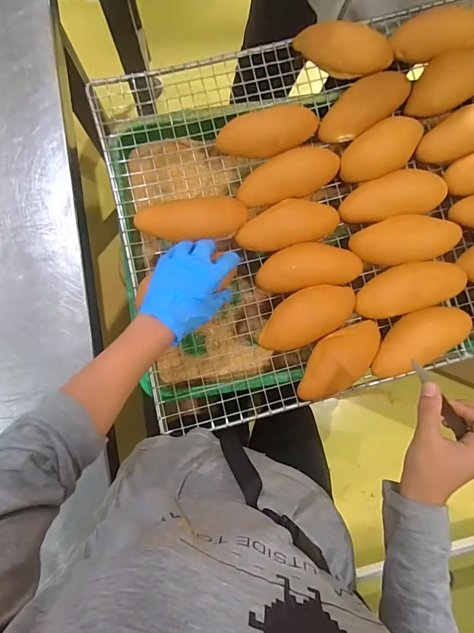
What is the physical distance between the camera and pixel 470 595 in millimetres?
1292

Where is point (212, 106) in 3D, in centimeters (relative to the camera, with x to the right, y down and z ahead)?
(-3.7, -31.6, 55.7)

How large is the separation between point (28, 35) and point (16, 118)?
0.13m

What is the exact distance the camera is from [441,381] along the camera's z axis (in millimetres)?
1465

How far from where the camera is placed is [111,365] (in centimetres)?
37.3

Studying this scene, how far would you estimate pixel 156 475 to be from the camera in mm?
407

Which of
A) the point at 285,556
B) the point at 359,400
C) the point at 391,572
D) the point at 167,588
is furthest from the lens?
the point at 359,400

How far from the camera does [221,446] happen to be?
0.45m

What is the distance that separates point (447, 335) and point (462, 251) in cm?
13.6

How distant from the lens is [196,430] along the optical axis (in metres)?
0.50

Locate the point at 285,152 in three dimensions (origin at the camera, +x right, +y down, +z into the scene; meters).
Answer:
(0.070, -0.235, 0.533)

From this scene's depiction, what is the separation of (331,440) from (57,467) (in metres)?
1.19

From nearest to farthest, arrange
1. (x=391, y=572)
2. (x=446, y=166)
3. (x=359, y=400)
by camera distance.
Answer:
1. (x=391, y=572)
2. (x=446, y=166)
3. (x=359, y=400)

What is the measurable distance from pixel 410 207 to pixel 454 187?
0.09 meters

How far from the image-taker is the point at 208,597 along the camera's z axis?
0.656 ft

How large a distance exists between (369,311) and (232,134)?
32.1 cm

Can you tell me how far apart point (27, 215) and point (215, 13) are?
48.61 inches

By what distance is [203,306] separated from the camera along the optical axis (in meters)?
0.45

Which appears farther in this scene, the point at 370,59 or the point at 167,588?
the point at 370,59

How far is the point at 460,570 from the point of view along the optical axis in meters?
1.38

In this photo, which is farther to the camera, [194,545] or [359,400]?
[359,400]

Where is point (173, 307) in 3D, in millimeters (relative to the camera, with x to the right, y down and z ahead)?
(-73, -11, 431)

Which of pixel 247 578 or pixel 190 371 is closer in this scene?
pixel 247 578
